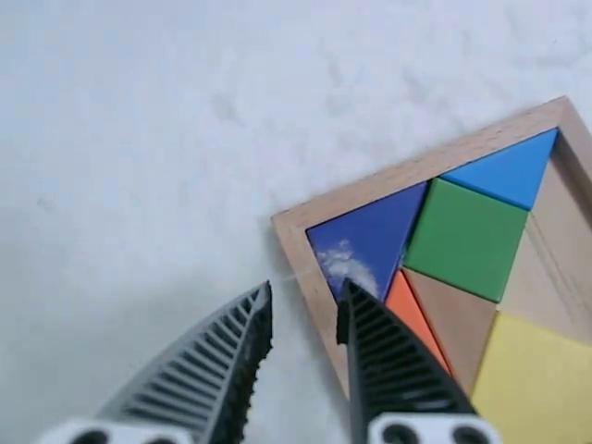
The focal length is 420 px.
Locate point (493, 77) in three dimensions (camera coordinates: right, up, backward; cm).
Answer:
(7.9, 5.8, -17.0)

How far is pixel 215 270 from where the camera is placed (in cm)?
15.6

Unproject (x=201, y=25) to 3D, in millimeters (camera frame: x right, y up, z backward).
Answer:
(-41, 84, -179)

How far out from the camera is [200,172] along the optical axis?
165 millimetres

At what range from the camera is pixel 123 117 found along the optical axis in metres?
0.17

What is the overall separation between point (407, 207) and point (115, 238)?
0.362ft

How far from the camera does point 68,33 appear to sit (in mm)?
180

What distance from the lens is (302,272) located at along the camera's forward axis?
0.482 ft

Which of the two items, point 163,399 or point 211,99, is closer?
point 163,399

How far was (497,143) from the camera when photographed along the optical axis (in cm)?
15.6

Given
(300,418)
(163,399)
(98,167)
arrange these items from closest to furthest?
(163,399), (300,418), (98,167)

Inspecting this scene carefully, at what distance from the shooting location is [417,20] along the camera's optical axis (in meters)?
0.18

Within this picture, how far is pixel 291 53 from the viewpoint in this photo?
0.17 metres

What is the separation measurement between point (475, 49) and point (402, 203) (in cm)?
7.6

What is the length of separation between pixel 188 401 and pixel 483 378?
0.10 m

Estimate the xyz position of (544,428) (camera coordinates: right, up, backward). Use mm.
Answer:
(81, -68, -137)

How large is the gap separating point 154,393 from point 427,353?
0.06 m

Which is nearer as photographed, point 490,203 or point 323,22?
point 490,203

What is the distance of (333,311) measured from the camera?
144mm

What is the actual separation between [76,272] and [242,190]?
0.07 meters

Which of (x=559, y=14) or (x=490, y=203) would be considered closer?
(x=490, y=203)

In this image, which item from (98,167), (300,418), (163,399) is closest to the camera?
(163,399)

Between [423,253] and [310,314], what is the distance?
1.79 inches
